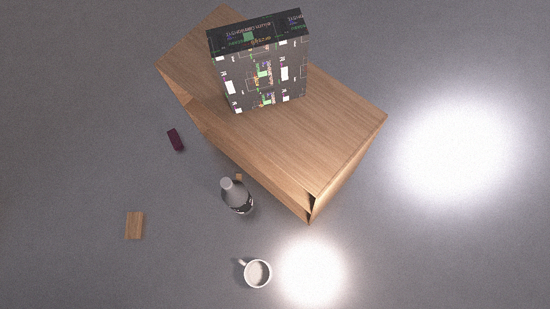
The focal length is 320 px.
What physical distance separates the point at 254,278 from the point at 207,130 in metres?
0.553

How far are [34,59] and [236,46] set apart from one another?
1299 mm

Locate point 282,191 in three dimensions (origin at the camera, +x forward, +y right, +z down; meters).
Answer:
(1.104, 0.025, 0.129)

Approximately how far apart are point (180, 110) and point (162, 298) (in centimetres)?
67.4

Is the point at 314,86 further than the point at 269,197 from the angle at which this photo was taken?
No

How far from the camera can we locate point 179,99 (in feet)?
3.123

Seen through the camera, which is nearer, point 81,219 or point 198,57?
point 198,57

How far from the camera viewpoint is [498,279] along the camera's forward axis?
0.976 metres

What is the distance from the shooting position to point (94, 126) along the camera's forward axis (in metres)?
1.241

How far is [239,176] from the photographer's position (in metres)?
1.117

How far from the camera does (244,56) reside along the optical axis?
0.550 meters

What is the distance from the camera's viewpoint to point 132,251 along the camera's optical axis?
1.070 meters

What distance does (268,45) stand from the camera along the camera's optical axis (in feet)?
1.770

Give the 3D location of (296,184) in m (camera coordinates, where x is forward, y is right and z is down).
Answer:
(0.886, 0.059, 0.085)

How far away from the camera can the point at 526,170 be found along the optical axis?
1.084 meters

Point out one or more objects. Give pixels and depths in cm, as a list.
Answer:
- box (261, 59): 57.0 cm
- block (175, 139): 117.1 cm
- mug (256, 272): 102.1 cm

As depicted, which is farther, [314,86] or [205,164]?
[205,164]

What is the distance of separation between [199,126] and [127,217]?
0.396 metres
